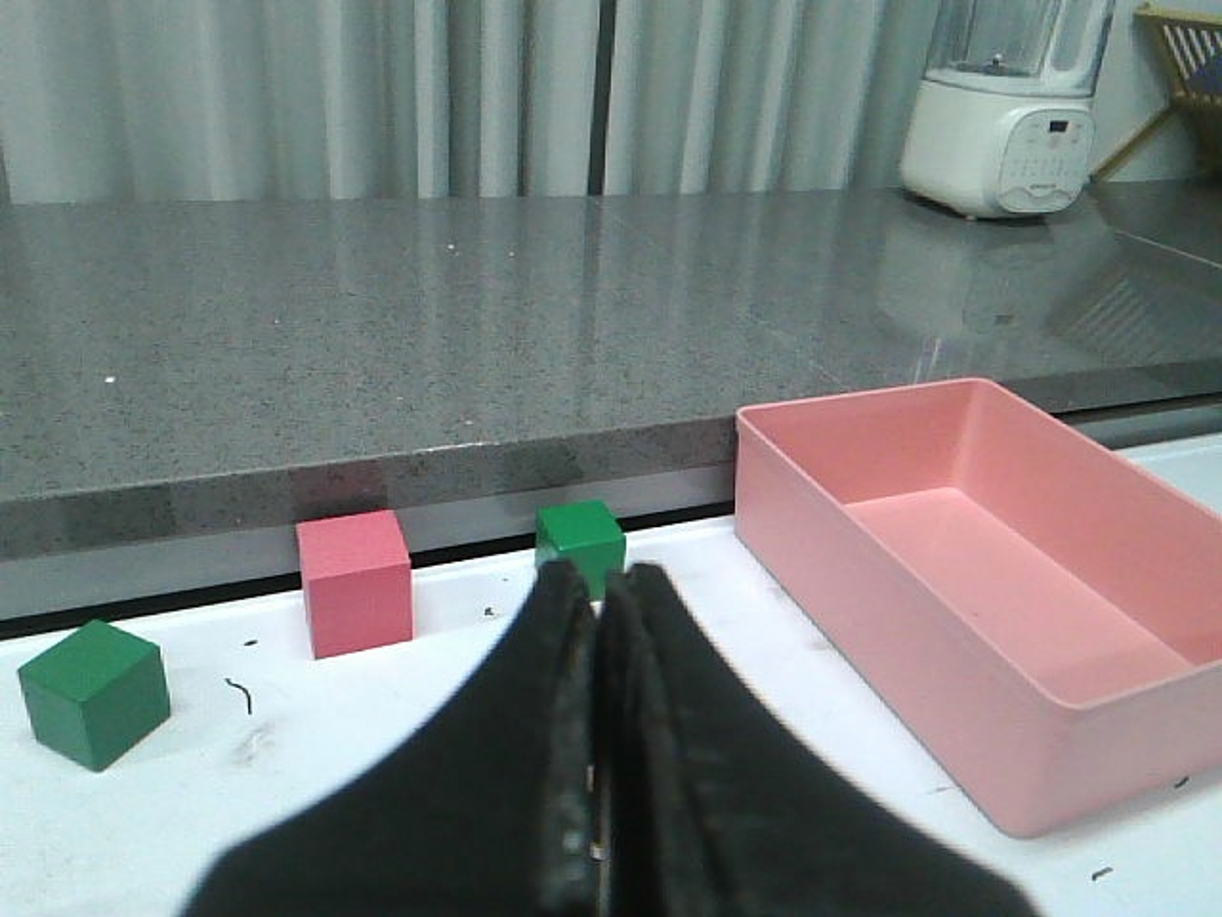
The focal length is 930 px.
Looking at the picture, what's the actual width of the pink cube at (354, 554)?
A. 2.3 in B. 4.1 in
A
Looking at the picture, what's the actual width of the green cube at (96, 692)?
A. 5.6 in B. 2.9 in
B
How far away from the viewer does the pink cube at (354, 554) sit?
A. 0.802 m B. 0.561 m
B
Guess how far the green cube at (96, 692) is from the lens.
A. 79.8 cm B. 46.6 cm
B
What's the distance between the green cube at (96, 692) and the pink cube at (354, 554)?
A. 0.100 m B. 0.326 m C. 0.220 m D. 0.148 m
D
